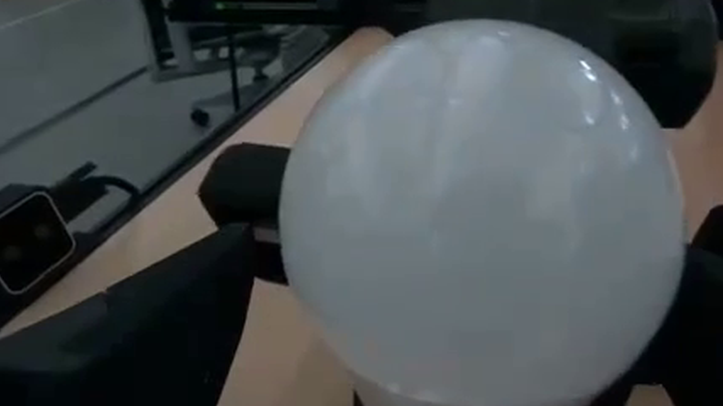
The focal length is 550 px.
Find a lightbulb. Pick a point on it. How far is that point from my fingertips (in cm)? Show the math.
Where the fingertips would meet: pixel (435, 244), depth: about 10.9 cm
Lightbulb: pixel (481, 205), depth: about 6.6 cm
Forward = object depth - fingertip depth = 6.6 - 10.9 = -4.3 cm
Right of the fingertips: about 0.1 cm
Down from the fingertips: about -1.2 cm
Total distance = sqrt(forward^2 + right^2 + down^2) = sqrt((-4.3)^2 + 0.1^2 + (-1.2)^2) = 4.5 cm
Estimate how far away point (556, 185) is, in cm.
6.6
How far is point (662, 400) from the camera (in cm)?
20.7
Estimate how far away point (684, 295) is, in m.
0.085
